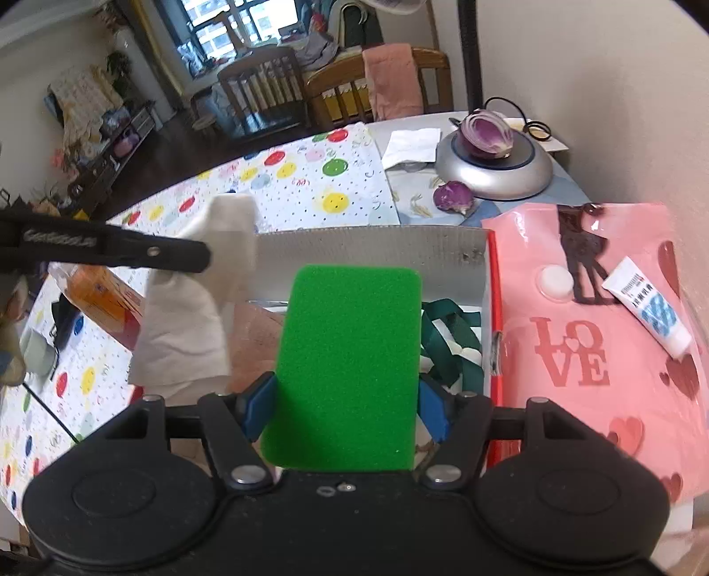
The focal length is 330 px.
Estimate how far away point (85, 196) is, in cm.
221.3
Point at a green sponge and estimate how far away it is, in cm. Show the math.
Position in the image: (349, 363)
Edges: (276, 364), (418, 373)
Apparent size = √((418 − 276)² + (373 − 364)²) = 142 px
Physical size ≈ 6.1 cm
Distance = focal length × physical size ÷ apparent size = 330 × 6.1 ÷ 142 = 14.2 cm
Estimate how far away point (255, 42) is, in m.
3.33
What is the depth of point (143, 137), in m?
3.15
